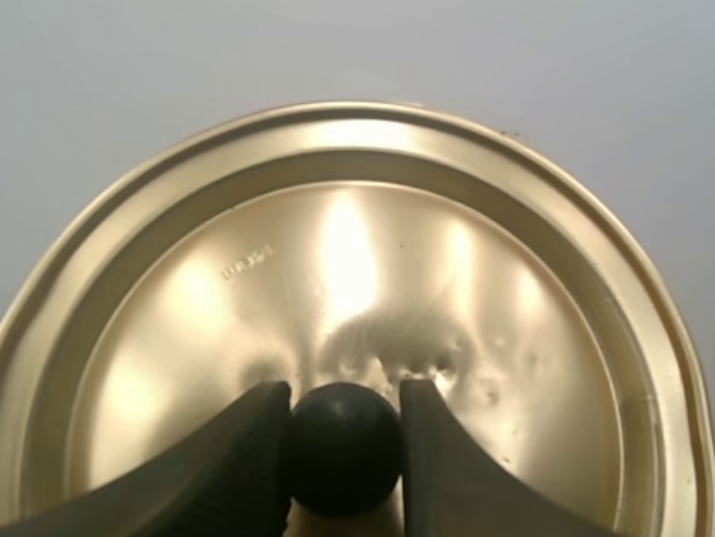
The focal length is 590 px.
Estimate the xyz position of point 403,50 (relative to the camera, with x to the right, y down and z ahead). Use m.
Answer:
(0.029, -0.136, 0.362)

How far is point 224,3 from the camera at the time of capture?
0.368 meters

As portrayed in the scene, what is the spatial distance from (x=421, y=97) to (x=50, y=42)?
0.742ft

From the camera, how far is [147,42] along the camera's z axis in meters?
0.367

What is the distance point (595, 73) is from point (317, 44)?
17.6 centimetres

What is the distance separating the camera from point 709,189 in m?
0.364

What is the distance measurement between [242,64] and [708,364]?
37.0cm

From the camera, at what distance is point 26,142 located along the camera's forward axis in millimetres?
359

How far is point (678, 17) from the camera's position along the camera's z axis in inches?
14.05

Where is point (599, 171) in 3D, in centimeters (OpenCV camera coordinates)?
(15.4, -6.2, 36.0)

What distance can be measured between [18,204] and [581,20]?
35.9 cm

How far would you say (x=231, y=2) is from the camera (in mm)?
368

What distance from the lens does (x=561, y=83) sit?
0.359 metres

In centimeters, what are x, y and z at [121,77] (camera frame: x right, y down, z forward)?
(-14.2, -11.6, 36.5)

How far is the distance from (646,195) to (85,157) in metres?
0.347

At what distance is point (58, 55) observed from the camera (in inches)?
14.37

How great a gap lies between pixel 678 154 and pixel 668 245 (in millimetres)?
59

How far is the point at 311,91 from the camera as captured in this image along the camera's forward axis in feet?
1.193
